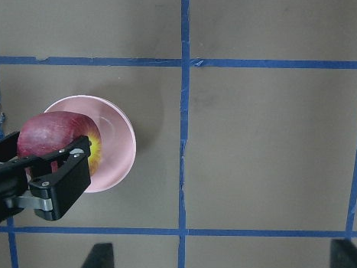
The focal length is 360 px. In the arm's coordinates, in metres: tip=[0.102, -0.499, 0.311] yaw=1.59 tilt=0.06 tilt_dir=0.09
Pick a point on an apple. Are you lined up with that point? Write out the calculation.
Apple: pixel (50, 143)
Where the gripper would land: (203, 126)
Offset right in the image ≈ -0.141 m
Offset up in the image ≈ 0.015 m (as if seen from straight overhead; perspective puts the point's pixel below the landing spot)
Image right, in the arm's axes = (cos(yaw), sin(yaw)) = (cos(1.59), sin(1.59)) = (-0.019, 1.000)
Image up, in the arm's axes = (-sin(yaw), cos(yaw)) = (-1.000, -0.019)
Move = offset right × image right + offset up × image up = -0.141 × (-0.019, 1.000) + 0.015 × (-1.000, -0.019) = (-0.012, -0.141) m
New position = tip + move = (0.102, -0.499) + (-0.012, -0.141) = (0.090, -0.640) m
Distance to move = √((-0.012)² + (-0.141)²) = 0.142 m
Lined up (within 0.02 m)? 0.142 ≥ 0.02, so no
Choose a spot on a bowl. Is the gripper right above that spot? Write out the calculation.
Bowl: pixel (120, 152)
Where the gripper would land: (203, 126)
Offset right in the image ≈ -0.107 m
Offset up in the image ≈ -0.026 m
Image right, in the arm's axes = (cos(yaw), sin(yaw)) = (cos(1.59), sin(1.59)) = (-0.019, 1.000)
Image up, in the arm's axes = (-sin(yaw), cos(yaw)) = (-1.000, -0.019)
Move = offset right × image right + offset up × image up = -0.107 × (-0.019, 1.000) + (-0.026) × (-1.000, -0.019) = (0.028, -0.107) m
New position = tip + move = (0.102, -0.499) + (0.028, -0.107) = (0.130, -0.606) m
Distance to move = √(0.028² + (-0.107)²) = 0.111 m
Lined up (within 0.02 m)? 0.111 ≥ 0.02, so no
